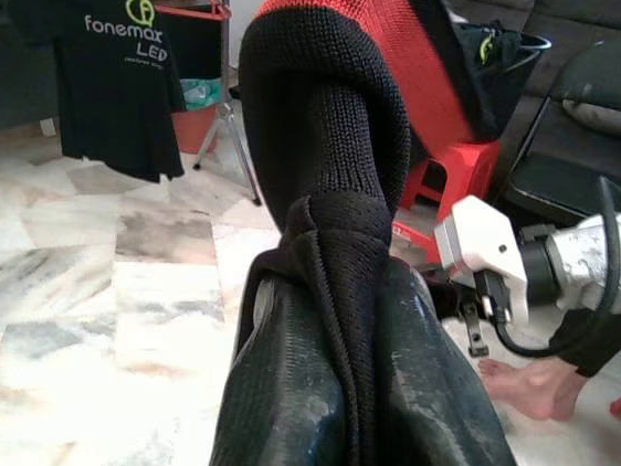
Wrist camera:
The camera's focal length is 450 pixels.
The range offset of the spot at [461, 95] beyond the spot at [263, 41] is 46 mm.
The distance of the spot at [370, 223] from the spot at [263, 41] is about 46 mm.
The camera's distance to the spot at [463, 201] is greater than its distance to the spot at [370, 223] by 224 mm.
The spot at [162, 317] has a depth from the camera of 1191 mm.
The straight-line distance between the spot at [463, 201] and the spot at [461, 95] is 171 mm.
The depth of the spot at [471, 211] exceeds that of the spot at [366, 351] by 230 mm.
